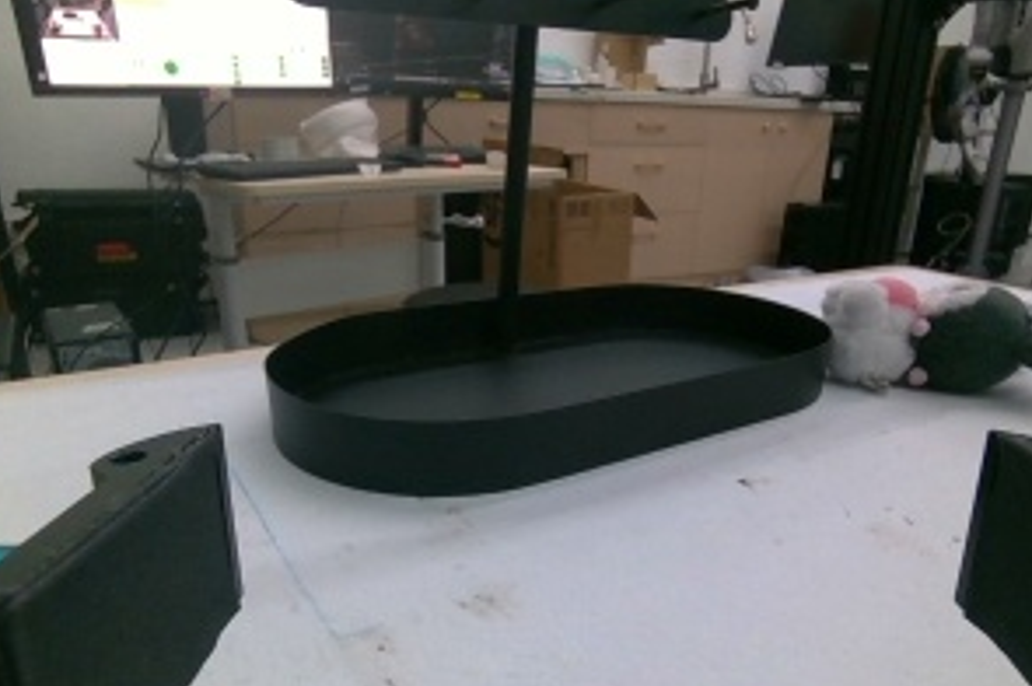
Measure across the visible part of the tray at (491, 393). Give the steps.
Physical span ≈ 25.4 cm
Edges: (274, 419), (824, 358)
Apparent span = sqrt((824 - 274)^2 + (419 - 358)^2) = 553 px
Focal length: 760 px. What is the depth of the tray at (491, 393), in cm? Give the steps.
Depth = focal length * physical span / apparent span = 760 * 25.4 / 553 = 34.9 cm
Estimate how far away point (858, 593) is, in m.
0.23
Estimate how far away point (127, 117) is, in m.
2.65
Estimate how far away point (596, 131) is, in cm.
269.0
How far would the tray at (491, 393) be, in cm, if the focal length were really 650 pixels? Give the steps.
Depth = focal length * physical span / apparent span = 650 * 25.4 / 553 = 29.9 cm
